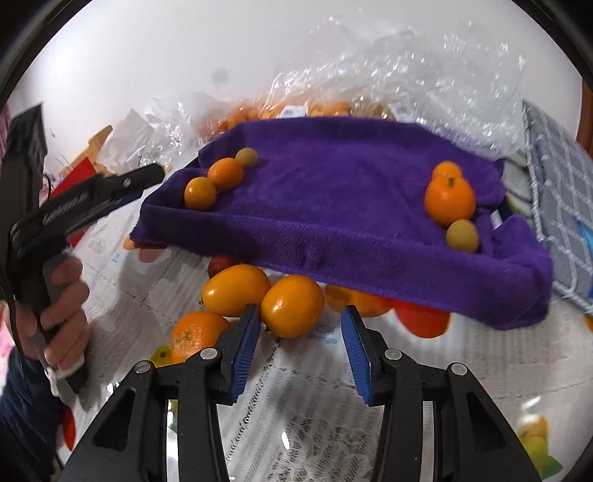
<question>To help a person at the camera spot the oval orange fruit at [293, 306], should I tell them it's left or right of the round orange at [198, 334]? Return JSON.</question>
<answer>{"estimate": "right"}</answer>
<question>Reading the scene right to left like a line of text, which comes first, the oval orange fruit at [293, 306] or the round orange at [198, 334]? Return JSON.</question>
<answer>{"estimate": "the oval orange fruit"}</answer>
